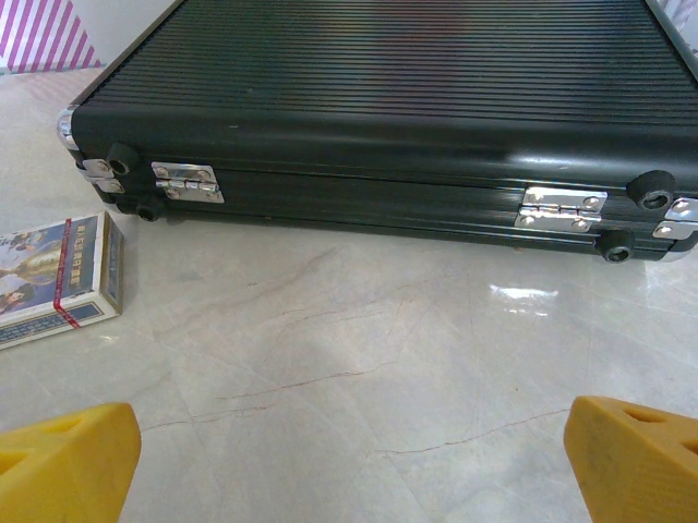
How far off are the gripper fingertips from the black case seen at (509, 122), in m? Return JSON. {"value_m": 0.142}
